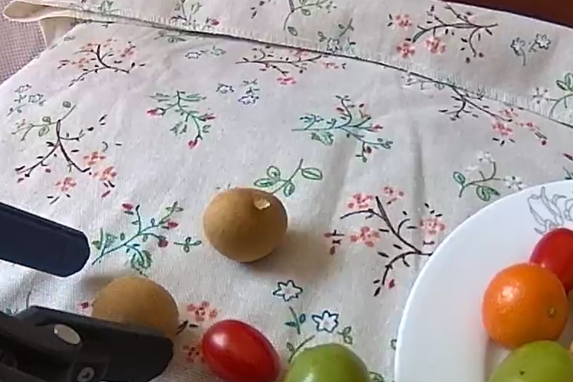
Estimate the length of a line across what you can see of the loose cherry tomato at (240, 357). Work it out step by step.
True size ≈ 2.0 cm
Endpoints: (221, 380), (262, 333)
Size in the image = √((262 − 221)² + (380 − 333)²) = 62 px
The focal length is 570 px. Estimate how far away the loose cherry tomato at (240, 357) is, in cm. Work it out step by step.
Depth = focal length × true size ÷ size in the image = 570 × 2.0 ÷ 62 = 18.4 cm
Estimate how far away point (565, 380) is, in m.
0.15
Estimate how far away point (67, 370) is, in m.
0.12
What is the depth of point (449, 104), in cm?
29.6
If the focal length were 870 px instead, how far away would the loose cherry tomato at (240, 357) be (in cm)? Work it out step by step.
Depth = focal length × true size ÷ size in the image = 870 × 2.0 ÷ 62 = 28.1 cm
